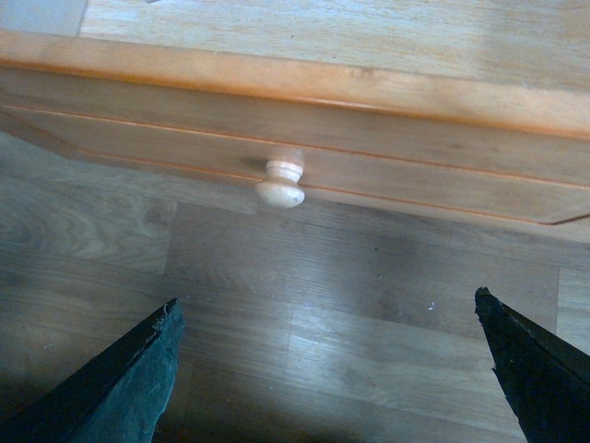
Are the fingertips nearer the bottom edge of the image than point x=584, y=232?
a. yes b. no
a
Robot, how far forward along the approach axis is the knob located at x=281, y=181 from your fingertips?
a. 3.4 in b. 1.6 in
a
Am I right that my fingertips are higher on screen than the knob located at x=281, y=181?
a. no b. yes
a
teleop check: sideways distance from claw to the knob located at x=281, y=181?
left 0.6 in
